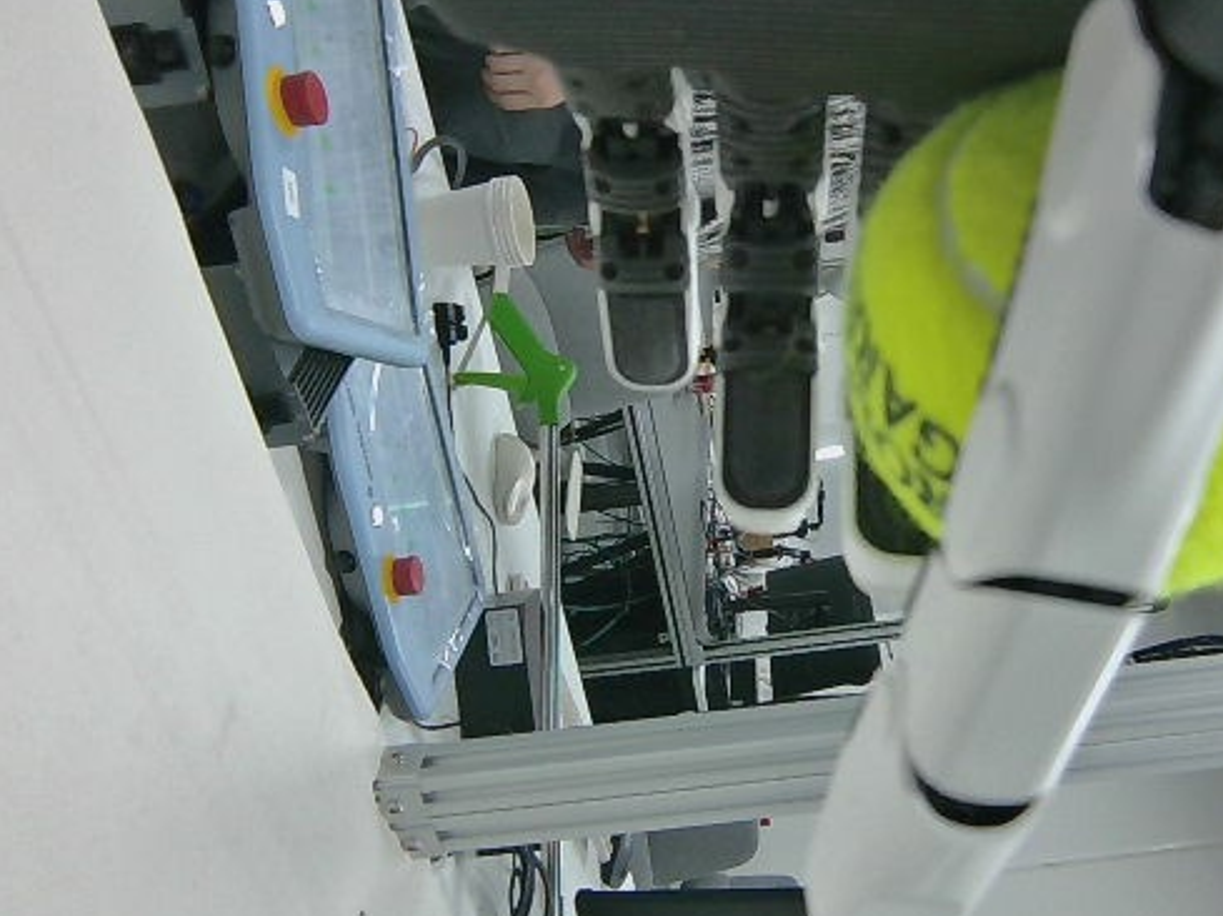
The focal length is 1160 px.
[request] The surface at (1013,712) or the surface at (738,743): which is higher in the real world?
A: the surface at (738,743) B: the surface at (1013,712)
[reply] B: the surface at (1013,712)
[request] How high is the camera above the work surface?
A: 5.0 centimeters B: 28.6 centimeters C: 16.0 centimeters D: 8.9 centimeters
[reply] B: 28.6 centimeters
